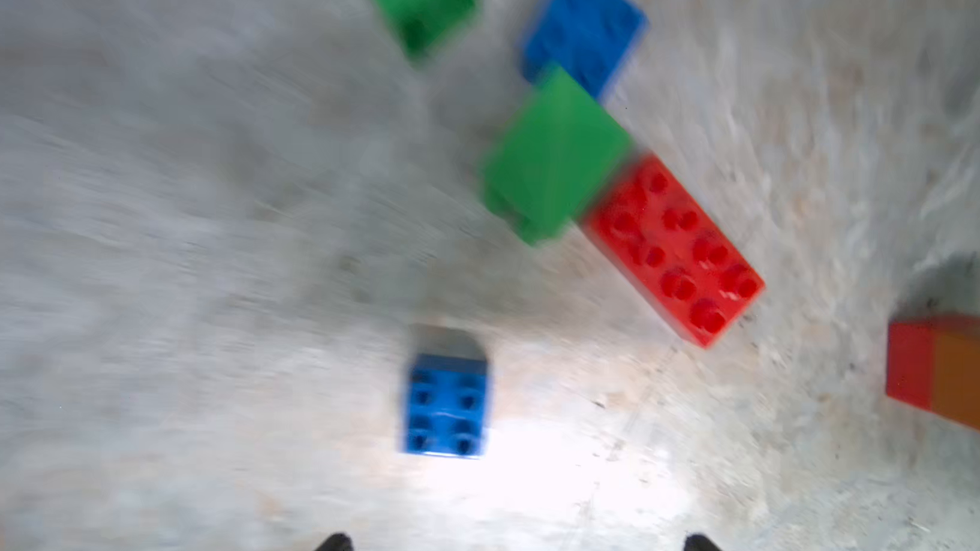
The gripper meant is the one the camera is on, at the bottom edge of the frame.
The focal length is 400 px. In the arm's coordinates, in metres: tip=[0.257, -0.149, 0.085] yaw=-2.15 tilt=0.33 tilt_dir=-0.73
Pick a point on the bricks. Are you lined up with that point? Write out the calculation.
Bricks: at (555, 156)
Where the gripper would land: (506, 419)
Gap right in the image ~ 0.016 m
Gap up in the image ~ 0.093 m
Image right, in the arm's axes = (cos(yaw), sin(yaw)) = (cos(-2.15), sin(-2.15)) = (-0.547, -0.837)
Image up, in the arm's axes = (-sin(yaw), cos(yaw)) = (0.837, -0.547)
Move = gap right * image right + gap up * image up = 0.016 * (-0.547, -0.837) + 0.093 * (0.837, -0.547) = (0.069, -0.064) m
Target = tip + move = (0.257, -0.149) + (0.069, -0.064) = (0.326, -0.213) m
Length of the move = sqrt(0.069**2 + (-0.064)**2) = 0.094 m
Lined up (within 0.02 m)? 0.094 >= 0.02, so no
